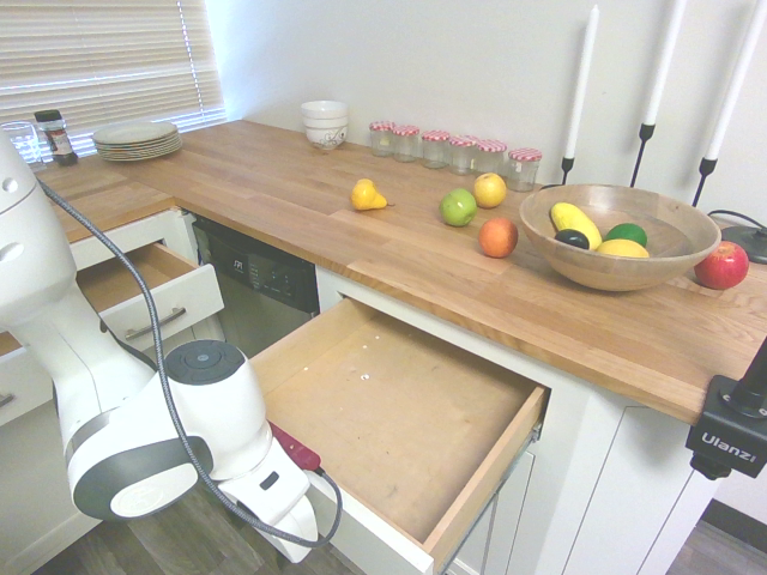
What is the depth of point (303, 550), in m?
0.510
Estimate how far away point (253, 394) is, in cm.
45.9
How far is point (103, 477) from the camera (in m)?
0.383
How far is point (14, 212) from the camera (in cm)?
27.4
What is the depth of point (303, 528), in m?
0.502
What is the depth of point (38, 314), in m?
0.310
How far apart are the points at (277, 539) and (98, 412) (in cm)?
21.6
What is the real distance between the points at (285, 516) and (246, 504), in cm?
4.6
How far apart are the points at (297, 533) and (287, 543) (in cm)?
1.4
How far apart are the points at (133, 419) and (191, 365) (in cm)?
6.4
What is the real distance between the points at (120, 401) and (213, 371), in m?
0.099
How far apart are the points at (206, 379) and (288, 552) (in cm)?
22.0
